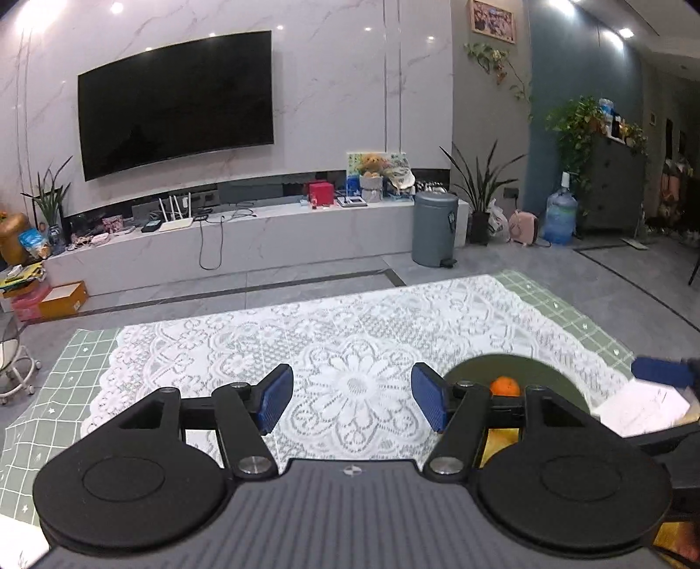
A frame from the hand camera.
### Tell me how far into the scene the spot at column 247, row 247 sits, measured from the camera. Answer in mm.
~1759 millimeters.

### Tell me how far into the scene the spot at column 119, row 409 sits, measured from the camera. Answer in mm.
~400 millimeters.

### Tell me how far into the scene the spot at column 442, row 22 sits, measured from the camera. Answer in mm.
~1604 millimeters.

### Tell me how far into the scene the spot at column 407, row 395 sits, measured from the camera. Answer in mm.
~458 millimeters.

### Tell me how far into the scene the spot at column 595, row 331 sits, measured from the camera. Answer in mm.
~561 millimeters.

### Tell me how far into the scene the spot at column 590, row 375 sits, measured from the camera. Answer in mm.
~452 millimeters.

